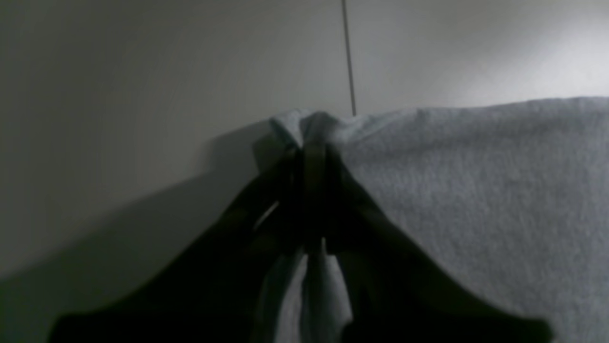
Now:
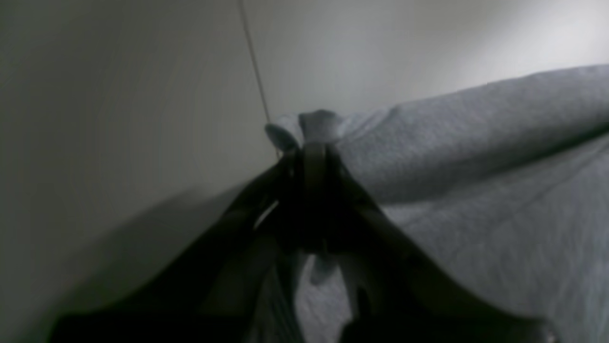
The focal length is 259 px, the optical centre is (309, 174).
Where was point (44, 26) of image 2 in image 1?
out of view
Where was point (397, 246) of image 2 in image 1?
on the gripper
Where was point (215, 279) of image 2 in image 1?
on the gripper
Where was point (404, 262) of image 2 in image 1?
on the gripper
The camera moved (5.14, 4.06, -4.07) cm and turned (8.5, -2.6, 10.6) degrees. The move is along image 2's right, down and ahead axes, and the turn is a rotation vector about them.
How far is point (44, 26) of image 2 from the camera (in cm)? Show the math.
Same point in image 1: out of view, so can't triangulate
Depth ≈ 14.9 cm
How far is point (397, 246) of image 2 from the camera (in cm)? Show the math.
Same point in image 1: it moves with the camera, so can't triangulate
Depth ≈ 6.3 cm
